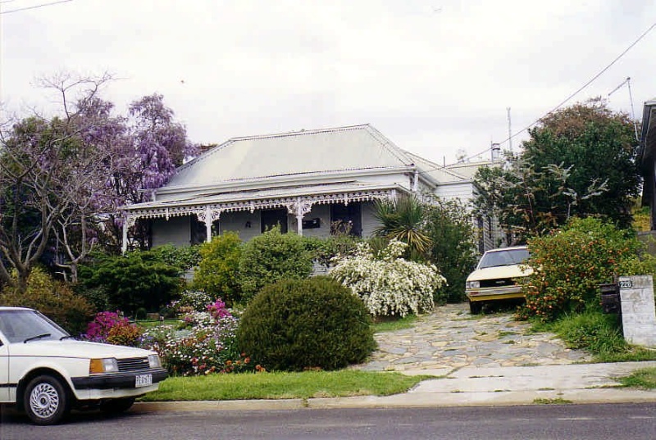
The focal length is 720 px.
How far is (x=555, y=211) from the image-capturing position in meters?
22.7

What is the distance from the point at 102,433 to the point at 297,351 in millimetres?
4409

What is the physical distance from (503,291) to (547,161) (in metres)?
8.08

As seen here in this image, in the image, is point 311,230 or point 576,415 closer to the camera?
point 576,415

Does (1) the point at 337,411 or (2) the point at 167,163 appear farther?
(2) the point at 167,163

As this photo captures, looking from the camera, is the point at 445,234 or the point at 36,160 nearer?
the point at 36,160

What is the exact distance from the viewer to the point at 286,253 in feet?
65.3

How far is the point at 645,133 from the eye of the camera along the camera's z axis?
17812 millimetres

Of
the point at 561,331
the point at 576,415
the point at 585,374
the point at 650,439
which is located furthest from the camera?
the point at 561,331

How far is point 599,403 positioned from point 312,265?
12.8m

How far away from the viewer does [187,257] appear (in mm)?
23578

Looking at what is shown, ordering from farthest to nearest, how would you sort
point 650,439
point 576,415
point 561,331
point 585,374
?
point 561,331, point 585,374, point 576,415, point 650,439

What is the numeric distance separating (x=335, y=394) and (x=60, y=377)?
3526mm

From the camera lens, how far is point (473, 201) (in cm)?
2483

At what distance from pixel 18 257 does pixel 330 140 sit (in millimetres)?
15116

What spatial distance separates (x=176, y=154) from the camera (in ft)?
102

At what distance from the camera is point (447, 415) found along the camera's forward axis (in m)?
8.29

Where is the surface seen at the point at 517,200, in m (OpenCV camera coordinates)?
(6.03, -0.63, 22.91)

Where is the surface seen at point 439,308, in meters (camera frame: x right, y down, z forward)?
(2.95, 2.35, 19.05)

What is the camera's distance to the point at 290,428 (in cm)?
786

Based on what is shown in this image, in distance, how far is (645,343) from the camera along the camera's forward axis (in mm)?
11445

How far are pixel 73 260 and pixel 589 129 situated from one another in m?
17.1

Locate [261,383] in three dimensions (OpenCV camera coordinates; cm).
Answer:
(-95, 236, 1033)
